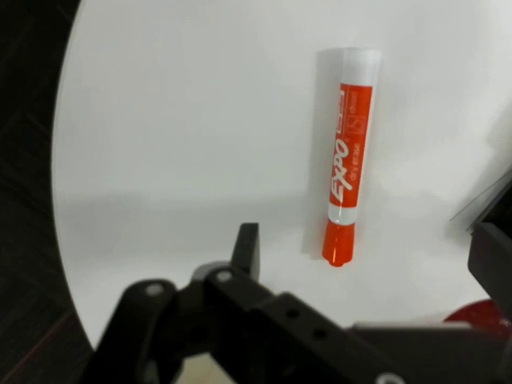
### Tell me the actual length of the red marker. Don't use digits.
Twelve centimetres.

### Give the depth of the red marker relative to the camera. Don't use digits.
Nineteen centimetres.

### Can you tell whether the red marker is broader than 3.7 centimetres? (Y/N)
N.

